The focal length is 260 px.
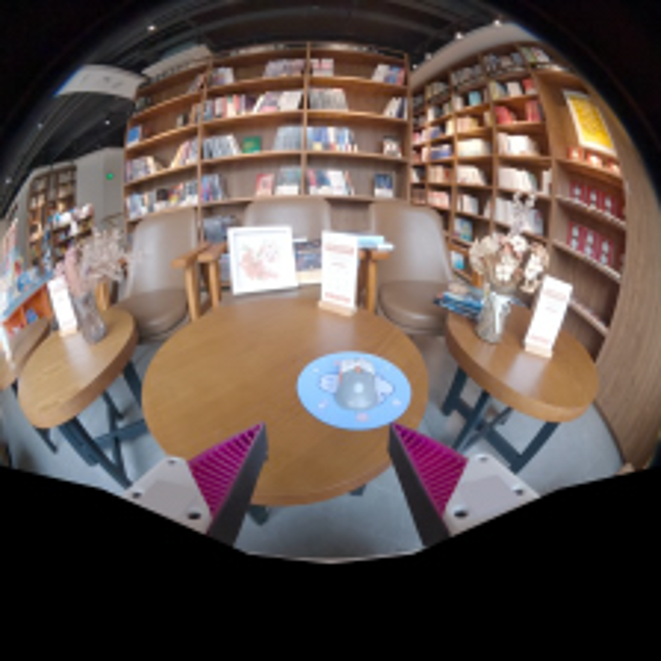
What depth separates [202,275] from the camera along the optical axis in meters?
1.347

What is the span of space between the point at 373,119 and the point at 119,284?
7.416 ft

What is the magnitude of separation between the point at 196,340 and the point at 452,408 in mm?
999

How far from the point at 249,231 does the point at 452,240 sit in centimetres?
272.1

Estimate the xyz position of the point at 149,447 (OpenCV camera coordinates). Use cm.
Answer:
(-72.3, 46.7, 74.8)

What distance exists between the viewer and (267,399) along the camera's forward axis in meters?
0.419

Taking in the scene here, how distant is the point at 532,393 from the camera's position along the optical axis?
420mm

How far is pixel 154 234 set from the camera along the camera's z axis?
1.092 m

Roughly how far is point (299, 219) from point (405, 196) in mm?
1266

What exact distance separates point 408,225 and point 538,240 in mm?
1468

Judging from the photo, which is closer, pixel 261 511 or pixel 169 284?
pixel 261 511

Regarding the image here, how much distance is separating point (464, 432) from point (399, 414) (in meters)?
0.405

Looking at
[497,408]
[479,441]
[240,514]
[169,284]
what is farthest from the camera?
[169,284]

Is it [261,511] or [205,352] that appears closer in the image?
[205,352]

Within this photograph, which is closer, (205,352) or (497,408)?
(205,352)

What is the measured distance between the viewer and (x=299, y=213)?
1.183 meters

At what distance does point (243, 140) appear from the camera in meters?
1.659

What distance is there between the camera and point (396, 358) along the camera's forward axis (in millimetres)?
537

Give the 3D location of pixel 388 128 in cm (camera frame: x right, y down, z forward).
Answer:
(51.7, -181.7, 175.2)

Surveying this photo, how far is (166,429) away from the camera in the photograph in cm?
33.3

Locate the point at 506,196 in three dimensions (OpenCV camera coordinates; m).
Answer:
(1.751, -1.332, 1.856)

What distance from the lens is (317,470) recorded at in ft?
1.008

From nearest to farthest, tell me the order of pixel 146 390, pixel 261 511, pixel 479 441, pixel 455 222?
pixel 146 390, pixel 261 511, pixel 479 441, pixel 455 222
